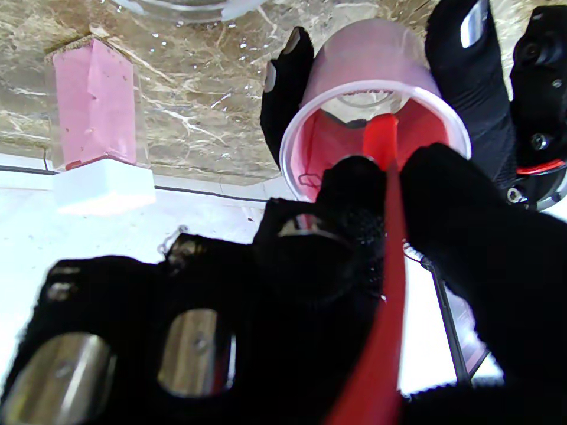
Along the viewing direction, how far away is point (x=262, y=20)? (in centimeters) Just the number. 26.9
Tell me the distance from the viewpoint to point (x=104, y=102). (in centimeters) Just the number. 24.6
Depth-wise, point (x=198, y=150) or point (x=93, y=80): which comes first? point (x=93, y=80)
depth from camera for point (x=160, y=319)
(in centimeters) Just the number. 6.0
